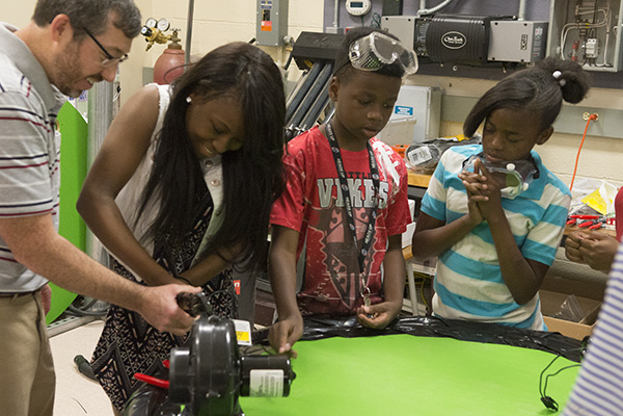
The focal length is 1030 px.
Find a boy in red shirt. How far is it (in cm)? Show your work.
Location: (344, 199)
Opposite edges: (291, 352), (375, 30)
Size in pixels = √((375 − 291)² + (352 − 30)²) = 333 px
Physical size ≈ 97.5 cm
Depth = focal length × physical size / size in pixels = 1030 × 97.5 / 333 = 301.6 cm
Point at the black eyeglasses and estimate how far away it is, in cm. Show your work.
Location: (108, 55)
Opposite edges: (82, 28), (116, 63)
Size in pixels = √((116 − 82)² + (63 − 28)²) = 49 px
Physical size ≈ 13.1 cm
Depth = focal length × physical size / size in pixels = 1030 × 13.1 / 49 = 275.4 cm
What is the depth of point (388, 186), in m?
3.084
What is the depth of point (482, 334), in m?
3.045
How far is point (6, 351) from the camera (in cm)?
277.9
